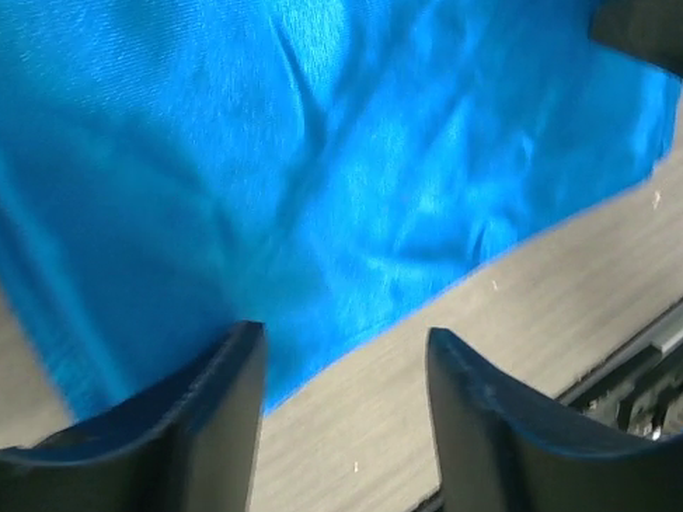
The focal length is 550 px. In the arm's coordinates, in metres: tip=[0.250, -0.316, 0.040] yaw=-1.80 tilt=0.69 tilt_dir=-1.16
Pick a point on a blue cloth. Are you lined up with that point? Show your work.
Blue cloth: pixel (188, 131)
Where the gripper would land, going straight down: (301, 296)
Error right in the image ~ -0.028 m
Error up in the image ~ 0.054 m
Image right, in the arm's axes = (cos(yaw), sin(yaw)) = (cos(-1.80), sin(-1.80)) = (-0.227, -0.974)
Image up, in the arm's axes = (-sin(yaw), cos(yaw)) = (0.974, -0.227)
Move = error right * image right + error up * image up = -0.028 * (-0.227, -0.974) + 0.054 * (0.974, -0.227) = (0.059, 0.015) m
Goal = tip + move = (0.250, -0.316) + (0.059, 0.015) = (0.309, -0.301) m
Length of the move = sqrt(0.059**2 + 0.015**2) = 0.061 m
Lined up (within 0.02 m)? 0.061 >= 0.02, so no
